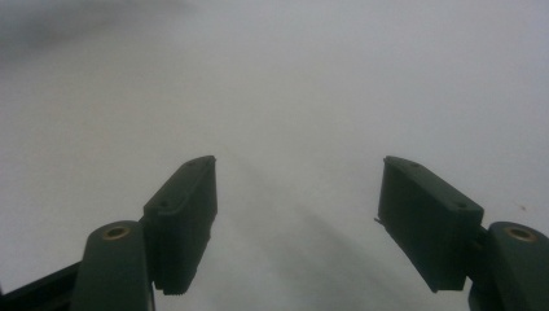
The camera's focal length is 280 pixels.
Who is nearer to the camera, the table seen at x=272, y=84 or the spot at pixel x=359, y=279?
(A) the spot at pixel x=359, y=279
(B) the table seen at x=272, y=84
A
